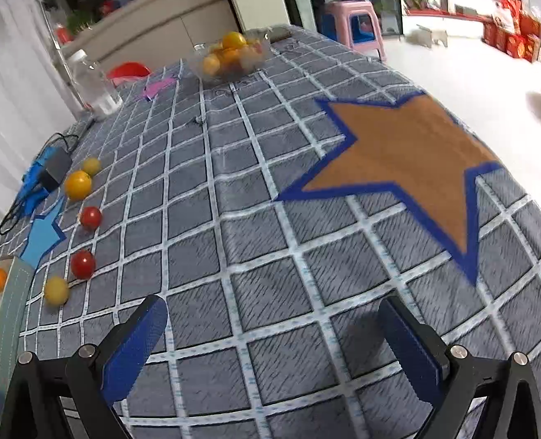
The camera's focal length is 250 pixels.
(1) What is the range offset of the point at <391, 204> behind the point at <217, 438>? A rough figure will do.
Solution: Estimated 5 centimeters.
(2) Where along the depth axis is the point at <169, 291>, counting from the camera? A rough figure will do.
Solution: Estimated at 14 centimeters.
(3) Tell me how far it is between the point at <385, 265> and the point at <169, 291>. A rough figure will do.
Solution: My estimate is 13 centimeters.
